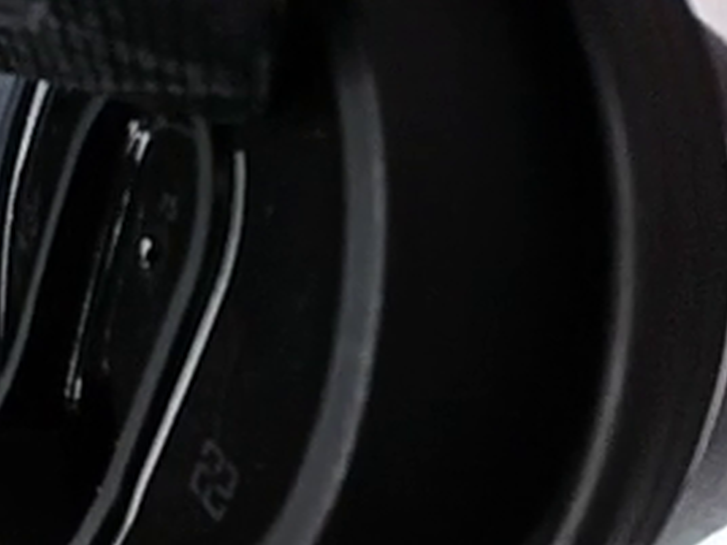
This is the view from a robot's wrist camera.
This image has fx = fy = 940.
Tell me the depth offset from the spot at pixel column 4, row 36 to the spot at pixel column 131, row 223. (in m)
0.025
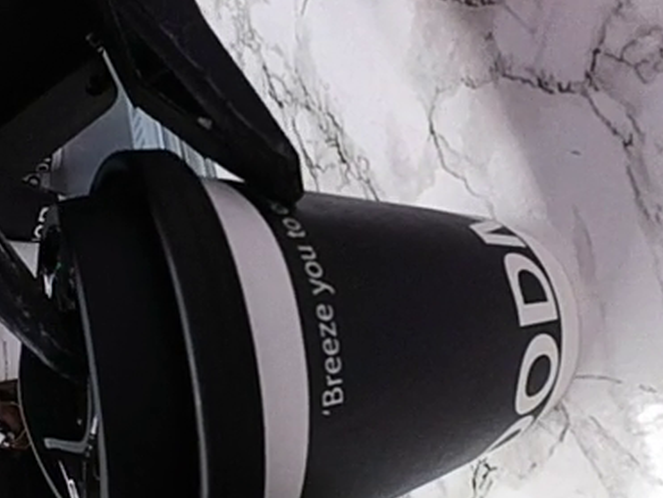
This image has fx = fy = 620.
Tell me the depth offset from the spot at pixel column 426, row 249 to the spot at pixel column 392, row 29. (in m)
0.089
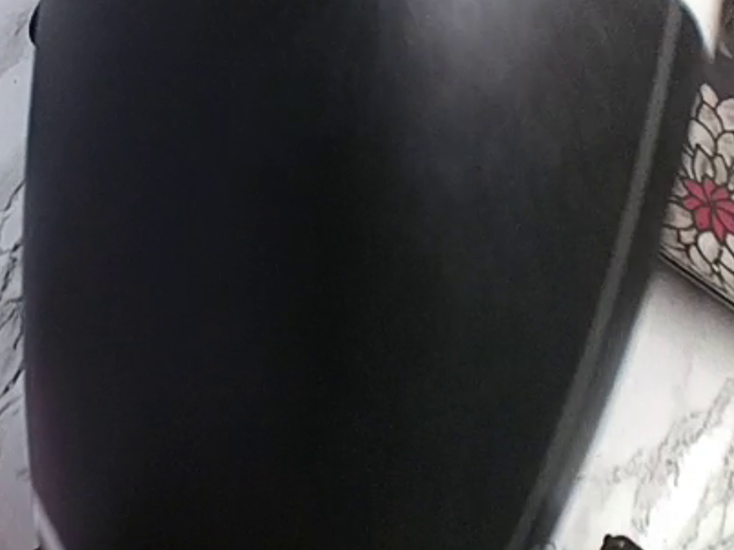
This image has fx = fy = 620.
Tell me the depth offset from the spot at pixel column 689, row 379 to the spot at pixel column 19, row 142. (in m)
0.044
